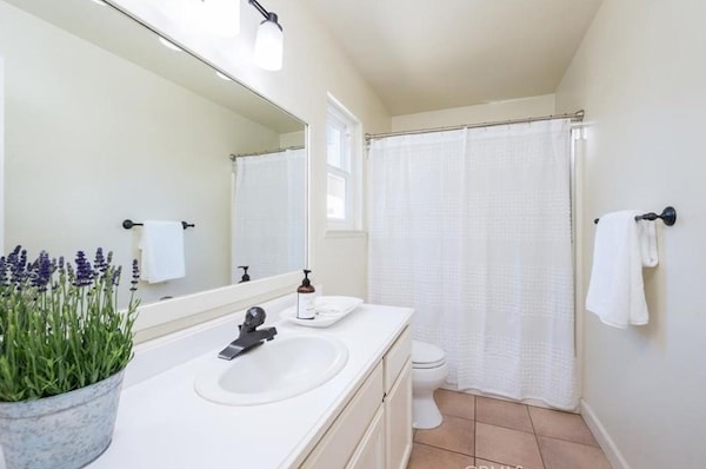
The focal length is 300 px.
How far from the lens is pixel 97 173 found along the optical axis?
2.56 ft

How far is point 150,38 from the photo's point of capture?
86 cm

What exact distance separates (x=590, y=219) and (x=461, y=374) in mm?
1291

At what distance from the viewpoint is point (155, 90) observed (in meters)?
0.91

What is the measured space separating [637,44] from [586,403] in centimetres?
191

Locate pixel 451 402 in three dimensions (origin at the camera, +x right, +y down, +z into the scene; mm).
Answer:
(666, 1132, 2020)

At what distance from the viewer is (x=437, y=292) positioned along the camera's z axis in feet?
7.12

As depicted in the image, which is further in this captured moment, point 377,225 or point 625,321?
point 377,225

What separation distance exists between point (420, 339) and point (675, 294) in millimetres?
1450

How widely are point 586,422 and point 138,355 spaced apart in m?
2.32

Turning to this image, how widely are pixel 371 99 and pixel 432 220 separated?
118 centimetres

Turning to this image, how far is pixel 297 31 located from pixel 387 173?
112 centimetres

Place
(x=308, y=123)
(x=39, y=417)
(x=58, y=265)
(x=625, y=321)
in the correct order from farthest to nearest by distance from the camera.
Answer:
(x=308, y=123) > (x=625, y=321) > (x=58, y=265) > (x=39, y=417)

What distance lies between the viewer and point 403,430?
1.34 metres

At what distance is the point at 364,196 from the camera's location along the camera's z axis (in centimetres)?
236

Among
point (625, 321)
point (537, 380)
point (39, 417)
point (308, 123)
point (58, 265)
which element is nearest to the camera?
point (39, 417)

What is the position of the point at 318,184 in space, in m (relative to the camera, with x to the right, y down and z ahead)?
(-0.19, -0.28, 1.68)

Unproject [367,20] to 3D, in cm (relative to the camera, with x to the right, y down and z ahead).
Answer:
(9, -124, 173)

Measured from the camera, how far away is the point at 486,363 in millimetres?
2050

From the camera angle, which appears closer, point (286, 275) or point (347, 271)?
point (286, 275)

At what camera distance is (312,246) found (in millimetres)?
1613

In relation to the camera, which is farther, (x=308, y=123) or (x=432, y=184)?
(x=432, y=184)

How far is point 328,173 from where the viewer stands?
1969mm
